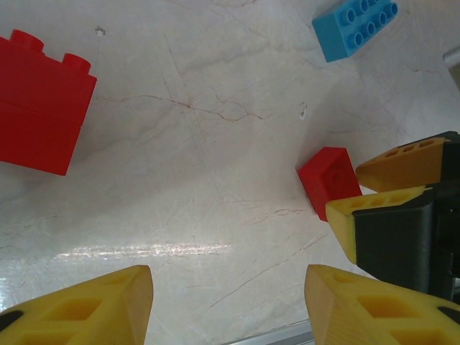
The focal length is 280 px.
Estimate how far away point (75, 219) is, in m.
0.134
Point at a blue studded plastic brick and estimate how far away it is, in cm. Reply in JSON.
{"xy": [346, 28], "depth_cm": 18.7}
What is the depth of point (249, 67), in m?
0.174
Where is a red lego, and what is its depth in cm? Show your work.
Pixel: (328, 177)
Opposite edges: (306, 192), (353, 170)
Apparent size = sqrt((353 - 306)^2 + (192 - 170)^2) = 52 px
Physical size ≈ 3.7 cm
Distance from the camera = focal length * physical size / apparent size = 280 * 3.7 / 52 = 19.9 cm
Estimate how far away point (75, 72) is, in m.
0.100
